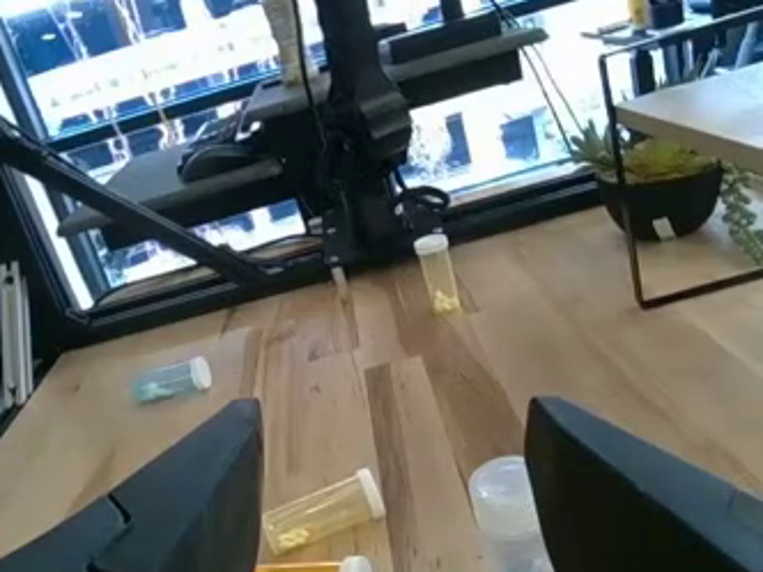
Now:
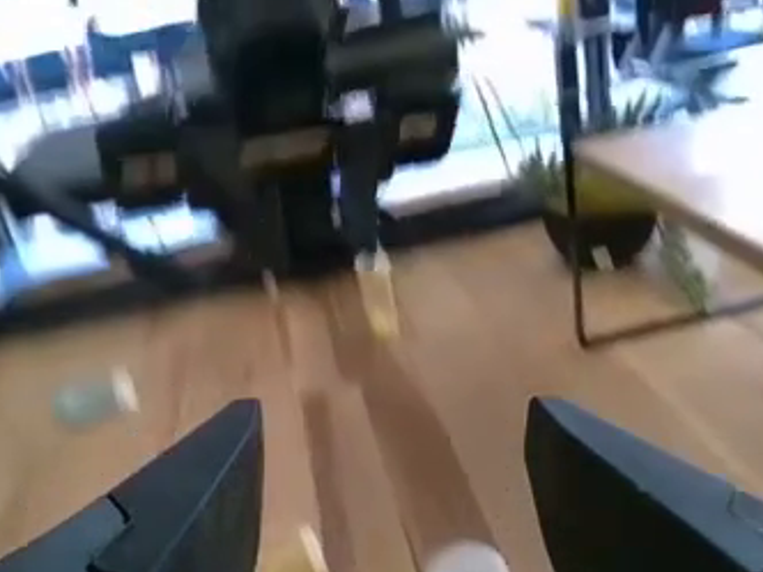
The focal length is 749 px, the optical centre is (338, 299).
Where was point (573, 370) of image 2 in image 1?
[631, 329]
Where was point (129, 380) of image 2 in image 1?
[206, 365]
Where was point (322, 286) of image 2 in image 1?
[388, 274]
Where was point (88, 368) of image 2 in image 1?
[169, 357]
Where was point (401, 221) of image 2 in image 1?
[463, 212]
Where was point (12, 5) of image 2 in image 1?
[105, 67]
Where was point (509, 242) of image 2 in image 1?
[569, 222]
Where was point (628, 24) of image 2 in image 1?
[704, 21]
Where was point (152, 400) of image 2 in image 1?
[225, 382]
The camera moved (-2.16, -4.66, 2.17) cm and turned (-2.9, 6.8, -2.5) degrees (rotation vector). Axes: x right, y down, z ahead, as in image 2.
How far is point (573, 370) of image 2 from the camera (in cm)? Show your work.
Same point in image 1: (631, 329)
Lens distortion: small
Without the rotation = (631, 329) rotated by (2.9, -6.8, 2.5) degrees = (532, 301)
Disparity in y = 301 - 370 = -69 px
Pixels from centre = 301 - 299 = 2 px
Depth = (focal length × move down - pixels from centre × move ahead) / disparity = (749 × (-4.66) - 2 × 2.17) / (-69) = (-3490.34 - 4.34) / (-69) = -3494.68 / (-69) = 50.6 cm
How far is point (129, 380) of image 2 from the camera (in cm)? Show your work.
Same point in image 1: (206, 365)
Lens distortion: small
Without the rotation = (206, 365) rotated by (2.9, -6.8, 2.5) degrees = (110, 320)
Disparity in y = 320 - 380 = -60 px
Pixels from centre = 320 - 299 = 21 px
Depth = (focal length × move down - pixels from centre × move ahead) / disparity = (749 × (-4.66) - 21 × 2.17) / (-60) = (-3490.34 - 45.57) / (-60) = -3535.91 / (-60) = 58.9 cm
